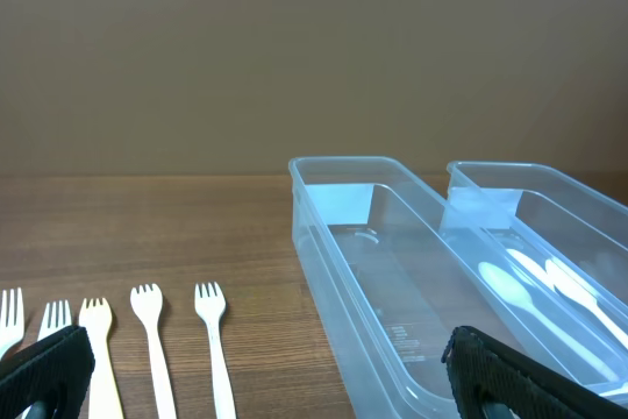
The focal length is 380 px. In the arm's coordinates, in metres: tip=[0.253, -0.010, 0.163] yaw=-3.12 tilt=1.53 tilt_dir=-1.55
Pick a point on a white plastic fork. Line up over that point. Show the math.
White plastic fork: pixel (7, 321)
Where the gripper would land: below the image
Error right in the image ≈ -0.224 m
Error up in the image ≈ 0.174 m
Image right, in the arm's axes = (cos(yaw), sin(yaw)) = (cos(-3.12), sin(-3.12)) = (-1.000, -0.022)
Image up, in the arm's axes = (-sin(yaw), cos(yaw)) = (0.022, -1.000)
Move = error right × image right + error up × image up = -0.224 × (-1.000, -0.022) + 0.174 × (0.022, -1.000) = (0.228, -0.169) m
New position = tip + move = (0.253, -0.010) + (0.228, -0.169) = (0.481, -0.179) m
Distance to move = √(0.228² + (-0.169)²) = 0.284 m
Lined up before the move (within 0.02 m)? 0.284 ≥ 0.02, so no
